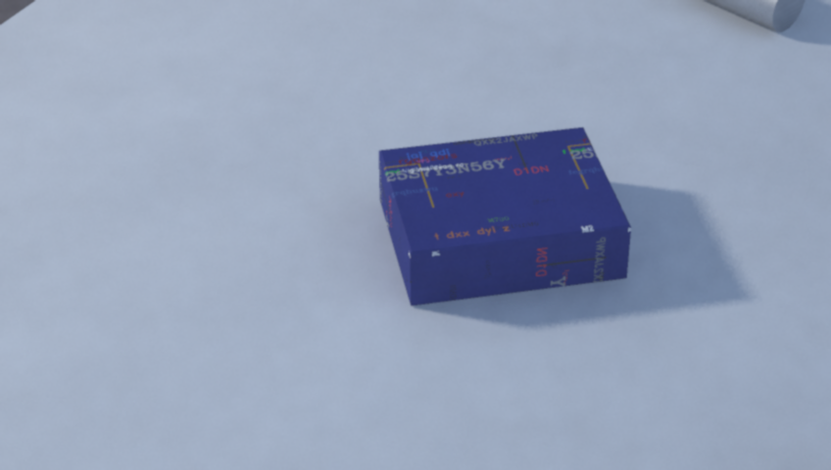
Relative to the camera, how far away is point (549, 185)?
680 millimetres

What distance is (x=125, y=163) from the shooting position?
74.1 cm

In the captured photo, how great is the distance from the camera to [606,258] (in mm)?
667

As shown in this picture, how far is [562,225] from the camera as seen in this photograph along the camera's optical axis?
659mm

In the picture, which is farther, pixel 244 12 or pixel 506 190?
pixel 244 12

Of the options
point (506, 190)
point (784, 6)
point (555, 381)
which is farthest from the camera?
point (784, 6)

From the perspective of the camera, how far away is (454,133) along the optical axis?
0.76 meters

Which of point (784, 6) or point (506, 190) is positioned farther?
point (784, 6)

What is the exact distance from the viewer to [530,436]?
0.61 metres

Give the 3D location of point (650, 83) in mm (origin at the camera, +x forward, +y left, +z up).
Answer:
(788, -108, 69)

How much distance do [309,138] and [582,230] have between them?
0.503 feet

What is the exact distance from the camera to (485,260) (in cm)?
65.6

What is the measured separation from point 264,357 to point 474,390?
8.0cm

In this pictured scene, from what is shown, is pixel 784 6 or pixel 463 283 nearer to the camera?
pixel 463 283

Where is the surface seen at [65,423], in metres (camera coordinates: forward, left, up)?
(0.613, 0.125, -0.067)

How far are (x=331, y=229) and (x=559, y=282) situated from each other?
0.322 feet

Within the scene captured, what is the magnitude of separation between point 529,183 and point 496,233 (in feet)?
0.12

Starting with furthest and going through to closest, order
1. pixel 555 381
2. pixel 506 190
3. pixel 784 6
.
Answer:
pixel 784 6, pixel 506 190, pixel 555 381

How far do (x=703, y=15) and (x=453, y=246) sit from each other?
251mm

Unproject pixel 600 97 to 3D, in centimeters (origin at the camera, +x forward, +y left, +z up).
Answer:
(77.9, -8.4, 6.2)

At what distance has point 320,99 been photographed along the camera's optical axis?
0.78 metres

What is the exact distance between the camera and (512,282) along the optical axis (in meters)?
0.67

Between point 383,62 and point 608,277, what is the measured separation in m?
0.19
